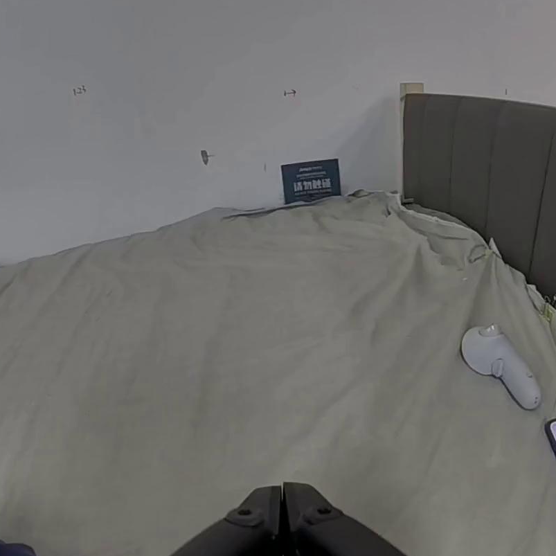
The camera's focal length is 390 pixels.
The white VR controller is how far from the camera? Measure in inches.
around 17.4 inches
